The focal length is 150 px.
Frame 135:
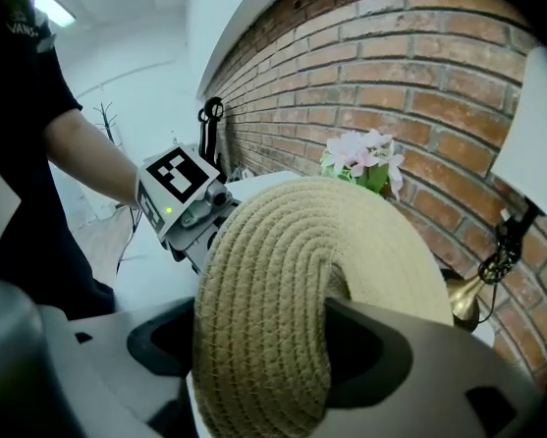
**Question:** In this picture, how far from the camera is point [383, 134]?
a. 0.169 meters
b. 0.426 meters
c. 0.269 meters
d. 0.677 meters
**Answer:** c

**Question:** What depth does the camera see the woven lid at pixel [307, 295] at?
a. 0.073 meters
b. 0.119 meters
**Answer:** a

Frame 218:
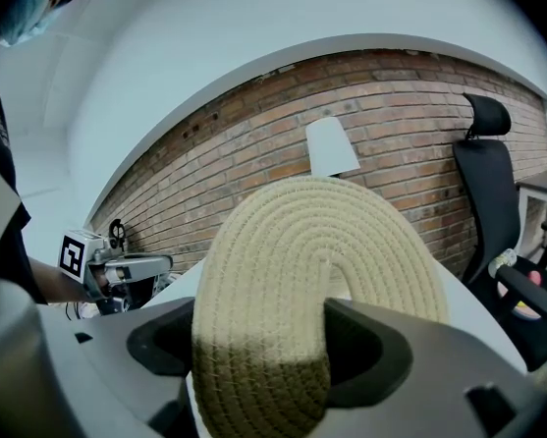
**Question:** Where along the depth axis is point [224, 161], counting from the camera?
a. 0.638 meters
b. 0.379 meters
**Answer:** a

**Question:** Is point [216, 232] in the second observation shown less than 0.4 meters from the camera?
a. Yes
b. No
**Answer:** b

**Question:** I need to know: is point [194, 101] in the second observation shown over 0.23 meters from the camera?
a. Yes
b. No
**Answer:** a

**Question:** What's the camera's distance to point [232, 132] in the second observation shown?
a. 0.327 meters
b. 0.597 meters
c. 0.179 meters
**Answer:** b

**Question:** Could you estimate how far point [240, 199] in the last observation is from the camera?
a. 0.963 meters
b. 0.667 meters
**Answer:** b

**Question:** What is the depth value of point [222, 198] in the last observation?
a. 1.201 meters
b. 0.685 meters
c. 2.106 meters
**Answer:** b

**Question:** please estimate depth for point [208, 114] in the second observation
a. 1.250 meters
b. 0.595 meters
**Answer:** b

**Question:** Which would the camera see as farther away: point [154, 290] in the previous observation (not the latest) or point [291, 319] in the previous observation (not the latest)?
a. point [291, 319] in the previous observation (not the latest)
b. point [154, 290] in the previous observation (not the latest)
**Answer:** b

